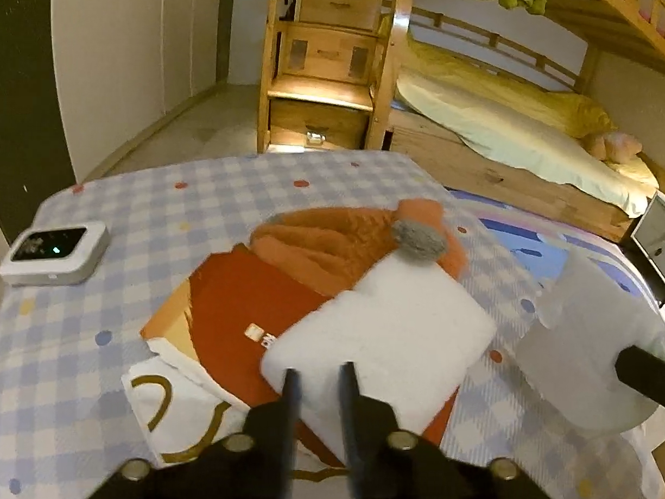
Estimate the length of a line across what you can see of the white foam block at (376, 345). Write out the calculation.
Actual size ≈ 6.6 cm
Opposite edges: (333, 298), (437, 413)
Size in the image = √((437 - 333)² + (413 - 298)²) = 155 px
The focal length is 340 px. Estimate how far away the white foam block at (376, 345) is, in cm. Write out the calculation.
Depth = focal length × actual size / size in the image = 340 × 6.6 / 155 = 14.5 cm
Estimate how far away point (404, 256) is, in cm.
15.8
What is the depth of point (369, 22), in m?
1.307
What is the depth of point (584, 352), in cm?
12.8
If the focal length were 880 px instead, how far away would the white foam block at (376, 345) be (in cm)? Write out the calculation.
Depth = focal length × actual size / size in the image = 880 × 6.6 / 155 = 37.5 cm
